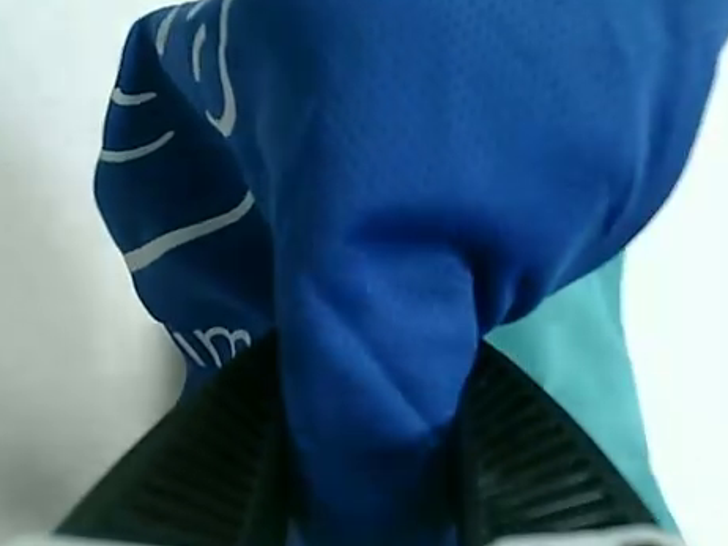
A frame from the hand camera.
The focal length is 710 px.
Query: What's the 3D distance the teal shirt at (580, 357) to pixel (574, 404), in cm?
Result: 1.6
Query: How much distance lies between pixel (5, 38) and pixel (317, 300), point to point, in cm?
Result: 27.9
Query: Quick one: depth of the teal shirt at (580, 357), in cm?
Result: 23.4
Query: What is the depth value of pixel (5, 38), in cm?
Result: 31.1
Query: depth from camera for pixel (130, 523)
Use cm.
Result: 8.7
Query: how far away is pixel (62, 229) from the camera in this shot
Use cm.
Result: 29.1
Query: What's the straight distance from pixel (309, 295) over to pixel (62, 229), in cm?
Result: 22.5
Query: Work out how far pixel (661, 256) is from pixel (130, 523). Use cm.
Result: 33.0
